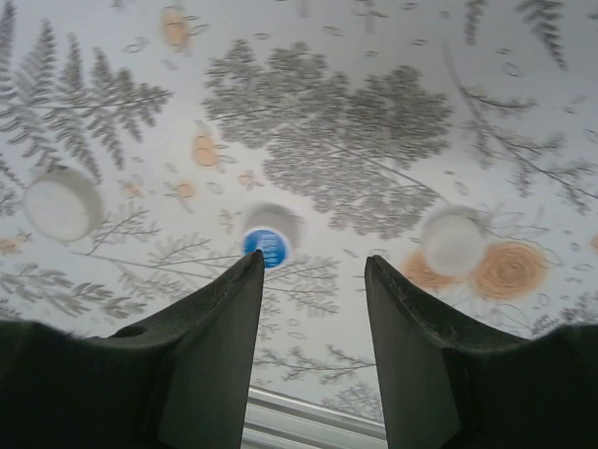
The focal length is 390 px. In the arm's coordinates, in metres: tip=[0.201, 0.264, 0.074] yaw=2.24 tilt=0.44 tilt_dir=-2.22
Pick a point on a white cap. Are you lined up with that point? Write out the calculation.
White cap: at (61, 203)
Where the gripper would land: (328, 194)
Error right in the image: about -0.157 m
Error up in the image: about -0.013 m
Image right, in the arm's axes = (cos(yaw), sin(yaw)) = (cos(2.24), sin(2.24)) = (-0.620, 0.784)
Image up, in the arm's axes = (-sin(yaw), cos(yaw)) = (-0.784, -0.620)
Move = error right * image right + error up * image up = -0.157 * (-0.620, 0.784) + (-0.013) * (-0.784, -0.620) = (0.108, -0.115) m
Goal = tip + move = (0.201, 0.264) + (0.108, -0.115) = (0.309, 0.149) m
Length of the move = sqrt(0.108^2 + (-0.115)^2) = 0.158 m
Lined up (within 0.02 m)? 0.158 >= 0.02, so no
